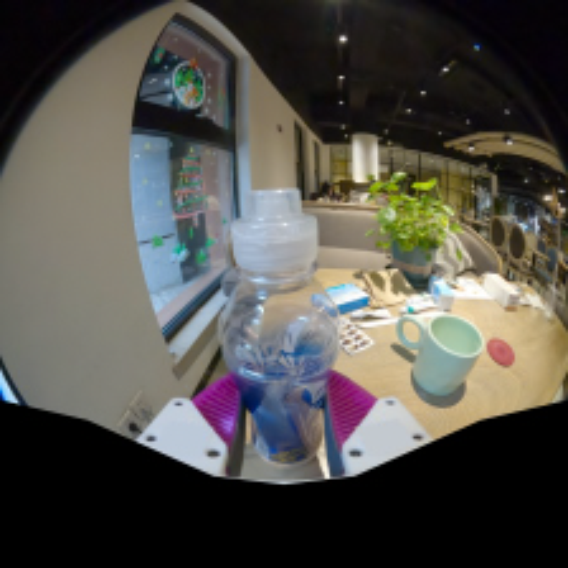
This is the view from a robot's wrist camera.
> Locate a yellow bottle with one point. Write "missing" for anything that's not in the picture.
missing
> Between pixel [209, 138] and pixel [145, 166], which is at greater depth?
pixel [209, 138]
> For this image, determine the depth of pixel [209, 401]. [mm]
96
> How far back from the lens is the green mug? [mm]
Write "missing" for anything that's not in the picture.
202
